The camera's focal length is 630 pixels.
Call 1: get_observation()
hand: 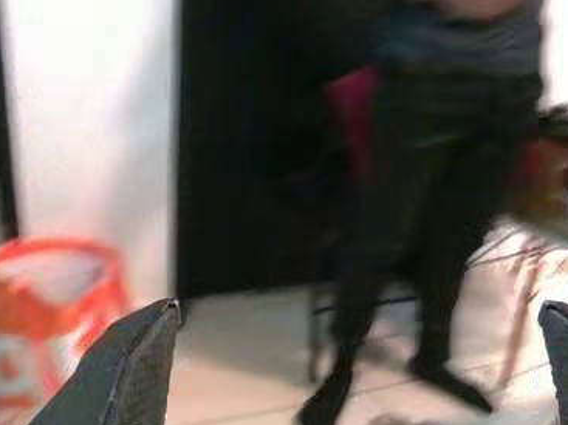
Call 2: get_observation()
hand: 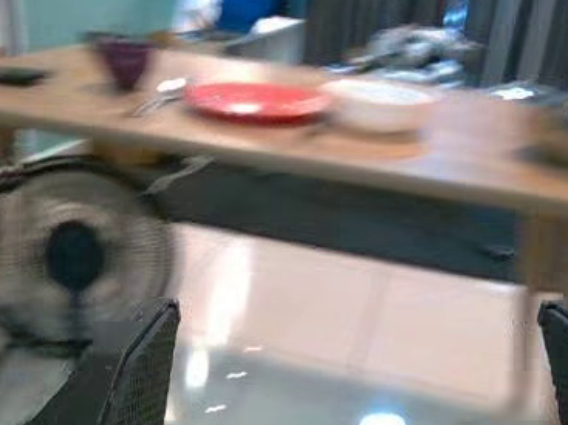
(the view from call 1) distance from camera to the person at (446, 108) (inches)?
40.1 inches from the camera.
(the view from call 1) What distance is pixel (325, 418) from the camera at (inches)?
Depth: 46.2 inches.
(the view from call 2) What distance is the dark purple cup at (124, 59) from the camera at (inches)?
Its depth is about 36.5 inches.
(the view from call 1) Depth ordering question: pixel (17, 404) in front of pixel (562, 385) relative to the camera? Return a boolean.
false
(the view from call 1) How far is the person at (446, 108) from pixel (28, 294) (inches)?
Roughly 30.6 inches.
